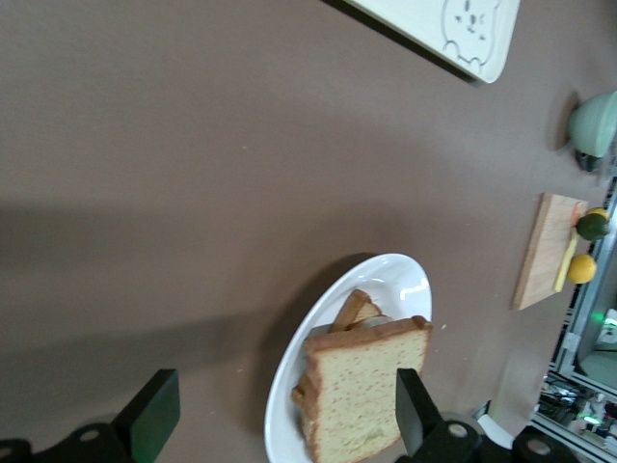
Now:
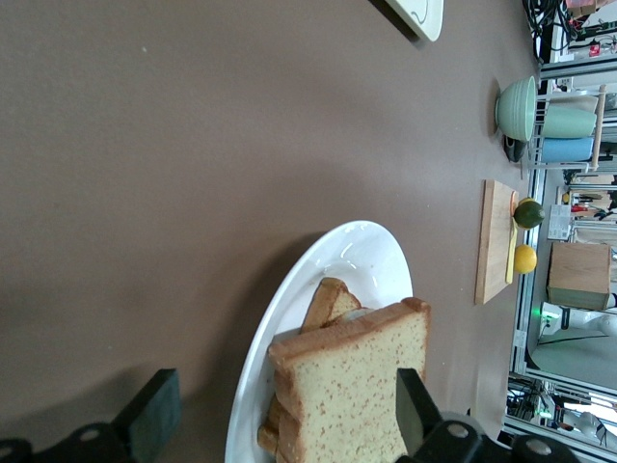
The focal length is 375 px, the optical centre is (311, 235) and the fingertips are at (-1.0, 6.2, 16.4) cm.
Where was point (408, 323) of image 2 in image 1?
[411, 336]
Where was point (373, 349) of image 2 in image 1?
[380, 352]
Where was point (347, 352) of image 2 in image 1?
[359, 351]
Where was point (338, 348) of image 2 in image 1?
[353, 348]
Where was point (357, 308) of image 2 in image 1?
[377, 315]
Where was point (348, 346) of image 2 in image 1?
[360, 348]
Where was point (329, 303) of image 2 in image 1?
[355, 310]
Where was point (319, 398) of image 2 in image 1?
[334, 379]
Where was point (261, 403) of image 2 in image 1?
[297, 371]
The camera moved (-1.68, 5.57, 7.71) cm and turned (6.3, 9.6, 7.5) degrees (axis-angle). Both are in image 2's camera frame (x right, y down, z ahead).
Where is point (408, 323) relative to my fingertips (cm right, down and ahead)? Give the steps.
Match in image 1: (411, 336)
Lens distortion: small
With the camera's turn undone = (411, 336) rotated by (-6.3, -9.6, -7.5) degrees = (363, 367)
Shift in x = 363 - 408 = -45 px
Pixels from centre = 363 - 311 = 52 px
Depth = (focal length · move right - pixels from centre · move ahead) / shift = (375 · (-1.68) - 52 · 7.71) / (-45) = (-630 - 400.92) / (-45) = -1030.92 / (-45) = 22.9 cm
Right of the camera = (x - centre x) · depth / focal length = (408 - 311) · 22.9 / 375 = 5.9 cm
Down from the camera = (y - centre y) · depth / focal length = (323 - 235) · 22.9 / 375 = 5.4 cm
Offset = (right, down, depth) - fingertips = (5.9, 5.4, 22.9) - (-1.0, 6.2, 16.4) = (6.9, -0.8, 6.5) cm
Would the fingertips close on that exact spot? no
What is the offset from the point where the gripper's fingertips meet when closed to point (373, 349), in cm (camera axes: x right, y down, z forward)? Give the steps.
Match in image 1: (380, 352)
Lens distortion: small
With the camera's turn undone = (380, 352) rotated by (-6.3, -9.6, -7.5) degrees = (336, 390)
Shift in y = 390 - 349 = 41 px
Pixels from centre = 390 - 235 = 155 px
Depth = (focal length · move down - pixels from centre · move ahead) / shift = (375 · 5.57 - 155 · 7.71) / 41 = (2088.75 - 1195.05) / 41 = 893.7 / 41 = 21.8 cm
Right of the camera = (x - centre x) · depth / focal length = (373 - 311) · 21.8 / 375 = 3.6 cm
Down from the camera = (y - centre y) · depth / focal length = (349 - 235) · 21.8 / 375 = 6.6 cm
Offset = (right, down, depth) - fingertips = (3.6, 6.6, 21.8) - (-1.0, 6.2, 16.4) = (4.6, 0.4, 5.4) cm
Would the fingertips close on that exact spot? no
